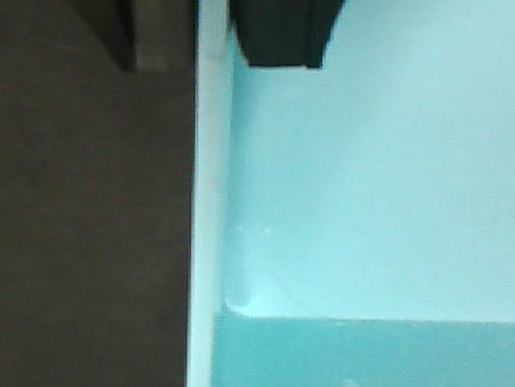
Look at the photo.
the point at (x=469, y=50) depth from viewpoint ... 0.22 metres.
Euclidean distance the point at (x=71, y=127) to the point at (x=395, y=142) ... 0.30 metres.
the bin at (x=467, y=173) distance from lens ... 0.23 metres.
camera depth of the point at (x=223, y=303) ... 0.25 metres.
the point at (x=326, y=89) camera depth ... 0.22 metres.
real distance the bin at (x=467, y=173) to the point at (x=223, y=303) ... 0.09 metres.
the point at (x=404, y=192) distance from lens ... 0.23 metres.
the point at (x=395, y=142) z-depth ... 0.22 metres.
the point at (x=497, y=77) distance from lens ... 0.22 metres.
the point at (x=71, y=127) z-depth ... 0.47 metres.
